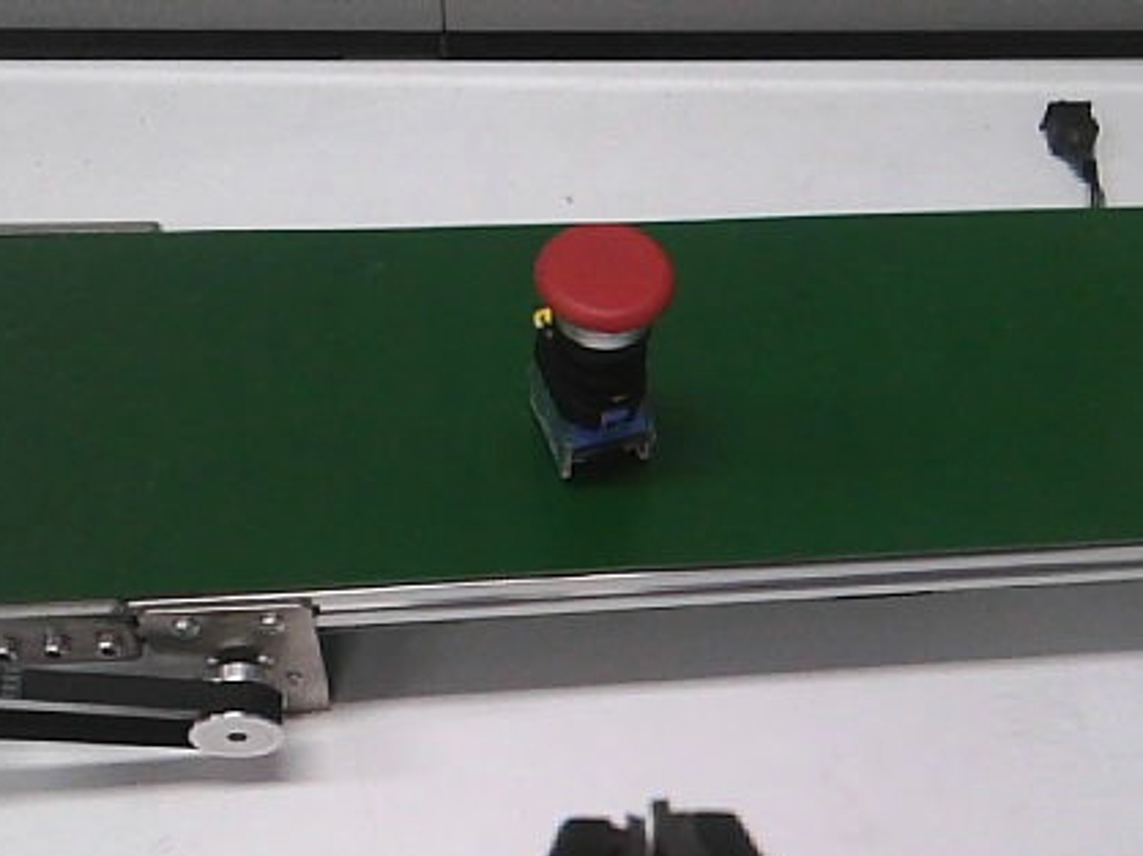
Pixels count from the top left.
[INFO] estimated width of the red button at [605, 274]: 3.7 centimetres.
